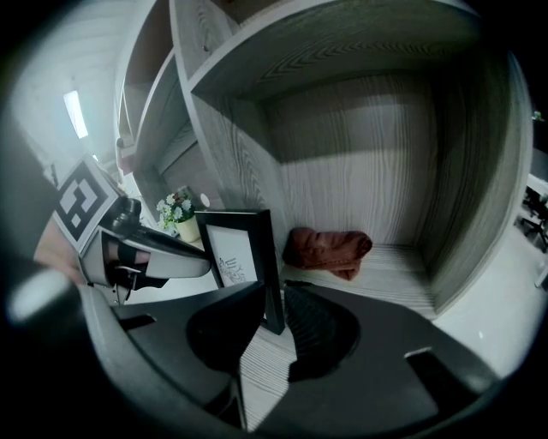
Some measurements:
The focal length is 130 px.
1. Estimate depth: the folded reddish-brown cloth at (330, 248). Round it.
approximately 8 in
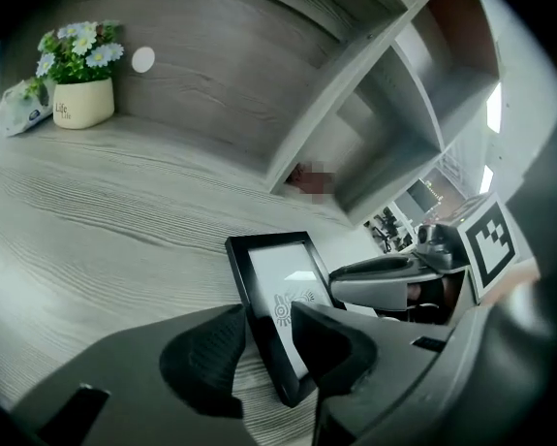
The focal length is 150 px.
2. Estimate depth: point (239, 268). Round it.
approximately 5 in
